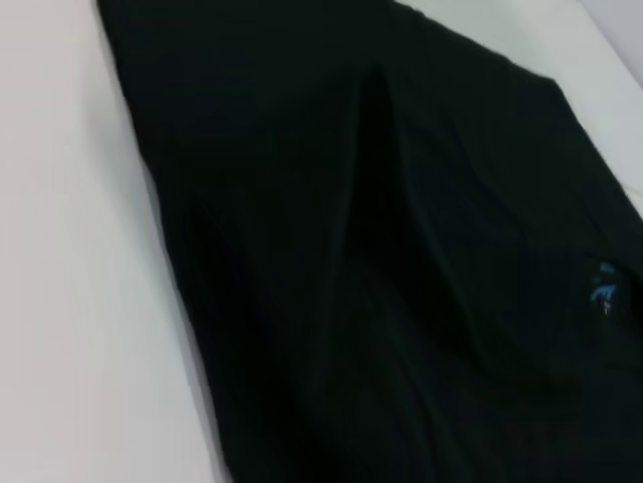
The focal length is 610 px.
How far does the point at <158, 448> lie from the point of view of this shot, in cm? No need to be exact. 17 cm.
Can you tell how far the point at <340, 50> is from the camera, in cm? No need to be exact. 38 cm.
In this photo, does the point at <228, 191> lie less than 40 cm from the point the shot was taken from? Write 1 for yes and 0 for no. 1
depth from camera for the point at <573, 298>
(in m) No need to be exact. 0.38 m.
